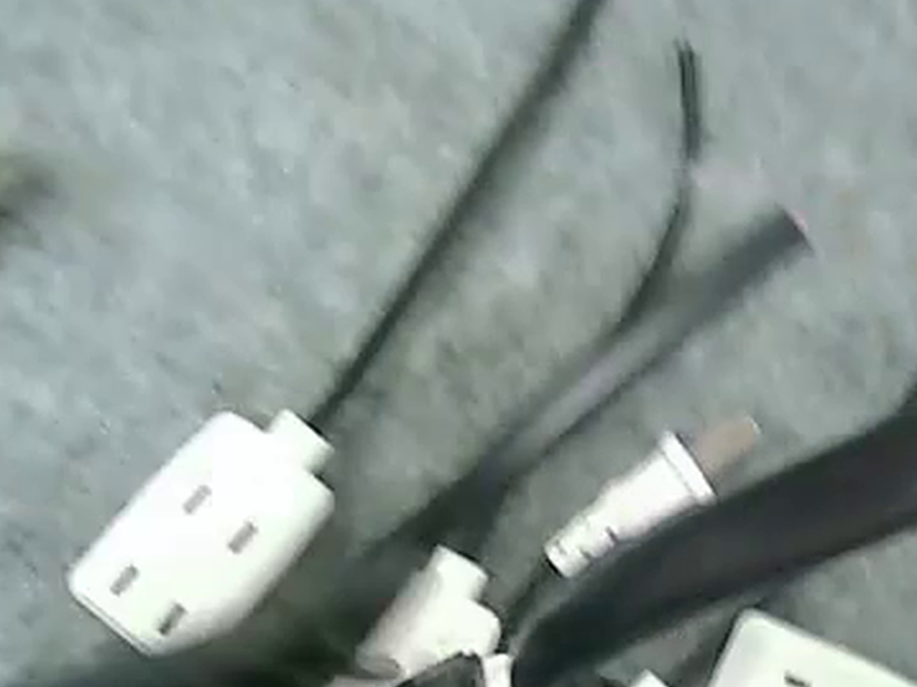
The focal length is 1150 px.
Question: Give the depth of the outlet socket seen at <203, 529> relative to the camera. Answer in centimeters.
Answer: Its depth is about 23.2 cm.

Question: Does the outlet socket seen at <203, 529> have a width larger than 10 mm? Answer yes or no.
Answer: yes

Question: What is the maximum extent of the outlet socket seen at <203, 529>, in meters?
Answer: Roughly 0.056 m.

